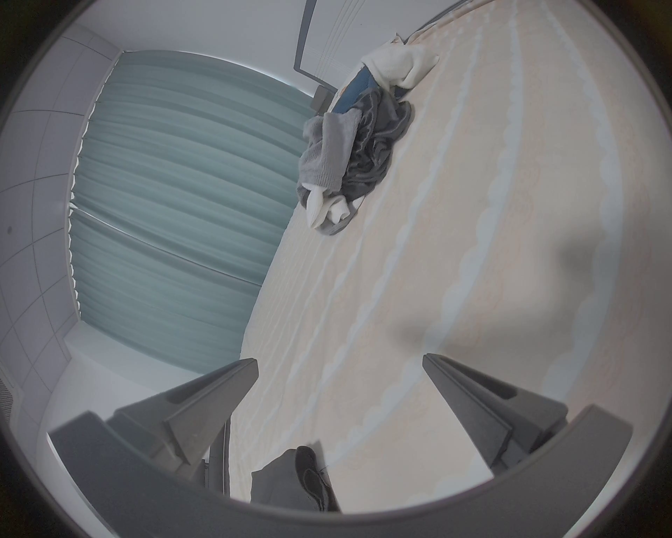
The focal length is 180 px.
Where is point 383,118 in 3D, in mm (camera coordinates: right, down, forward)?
(74, -233, 225)

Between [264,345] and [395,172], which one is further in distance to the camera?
[264,345]

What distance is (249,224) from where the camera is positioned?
1.438m

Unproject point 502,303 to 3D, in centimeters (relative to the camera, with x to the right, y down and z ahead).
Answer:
(9.2, 1.9, 7.7)

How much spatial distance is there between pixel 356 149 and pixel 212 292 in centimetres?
185.7

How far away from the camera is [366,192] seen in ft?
0.865

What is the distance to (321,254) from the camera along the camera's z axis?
356 millimetres

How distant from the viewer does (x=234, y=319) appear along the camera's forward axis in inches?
68.71

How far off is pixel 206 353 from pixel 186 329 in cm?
41.1

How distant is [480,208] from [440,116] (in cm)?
16.3

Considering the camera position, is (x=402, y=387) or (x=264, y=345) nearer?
(x=402, y=387)

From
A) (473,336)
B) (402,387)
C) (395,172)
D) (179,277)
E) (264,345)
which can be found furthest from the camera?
(179,277)

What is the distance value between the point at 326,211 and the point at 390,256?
157 millimetres

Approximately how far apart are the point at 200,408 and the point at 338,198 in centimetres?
29.1

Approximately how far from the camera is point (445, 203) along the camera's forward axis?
13.5 centimetres

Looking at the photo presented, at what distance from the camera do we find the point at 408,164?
0.649 ft

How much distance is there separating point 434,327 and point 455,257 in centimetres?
5.1

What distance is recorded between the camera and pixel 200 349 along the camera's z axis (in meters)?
1.748

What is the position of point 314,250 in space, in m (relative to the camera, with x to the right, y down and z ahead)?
(-0.047, -0.042, 0.406)

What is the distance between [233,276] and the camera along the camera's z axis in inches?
61.93

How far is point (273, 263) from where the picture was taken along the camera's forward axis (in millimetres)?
1165

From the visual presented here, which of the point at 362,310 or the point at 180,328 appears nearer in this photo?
the point at 362,310

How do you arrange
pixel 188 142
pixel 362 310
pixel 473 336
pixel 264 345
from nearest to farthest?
pixel 473 336, pixel 362 310, pixel 264 345, pixel 188 142
